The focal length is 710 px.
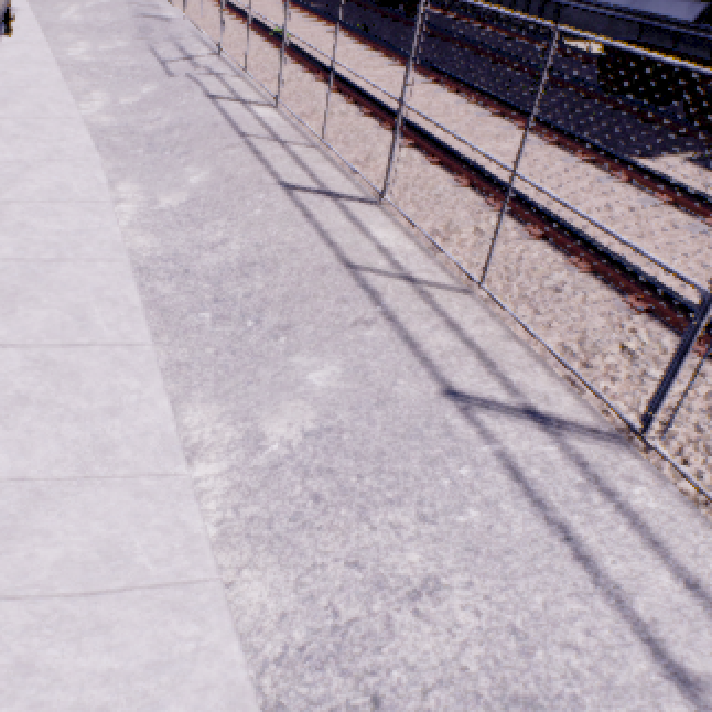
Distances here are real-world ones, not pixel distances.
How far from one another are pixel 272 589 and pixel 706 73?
12.0 ft

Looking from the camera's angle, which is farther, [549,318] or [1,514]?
[549,318]

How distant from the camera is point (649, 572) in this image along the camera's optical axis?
13.2 feet

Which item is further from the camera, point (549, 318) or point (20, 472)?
point (549, 318)

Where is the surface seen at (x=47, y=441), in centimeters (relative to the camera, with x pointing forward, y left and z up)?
(378, 177, -49)

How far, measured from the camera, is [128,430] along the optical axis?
13.1ft

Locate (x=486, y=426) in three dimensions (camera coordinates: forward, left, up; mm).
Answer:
(4884, -799, -464)

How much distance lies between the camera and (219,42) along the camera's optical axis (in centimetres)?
1420

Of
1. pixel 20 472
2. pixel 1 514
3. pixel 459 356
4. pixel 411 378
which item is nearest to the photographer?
pixel 1 514

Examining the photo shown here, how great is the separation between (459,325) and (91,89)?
375 inches

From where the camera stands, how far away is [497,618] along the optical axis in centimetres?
357

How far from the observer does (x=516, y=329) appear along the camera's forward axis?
5.97 metres

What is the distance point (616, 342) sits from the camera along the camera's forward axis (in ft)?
19.1

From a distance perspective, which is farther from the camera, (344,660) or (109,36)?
(109,36)

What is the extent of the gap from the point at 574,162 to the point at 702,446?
5680mm

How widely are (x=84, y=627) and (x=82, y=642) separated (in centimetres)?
8

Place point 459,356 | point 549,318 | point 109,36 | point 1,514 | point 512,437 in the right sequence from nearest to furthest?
point 1,514 → point 512,437 → point 459,356 → point 549,318 → point 109,36

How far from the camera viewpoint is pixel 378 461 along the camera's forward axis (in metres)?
4.39

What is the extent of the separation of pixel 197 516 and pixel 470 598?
1412 millimetres

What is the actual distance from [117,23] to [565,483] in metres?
17.4

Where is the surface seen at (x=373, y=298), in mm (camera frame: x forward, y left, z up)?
(6176, -97, 490)

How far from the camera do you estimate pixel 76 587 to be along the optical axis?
3.02 m

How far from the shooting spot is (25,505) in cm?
336
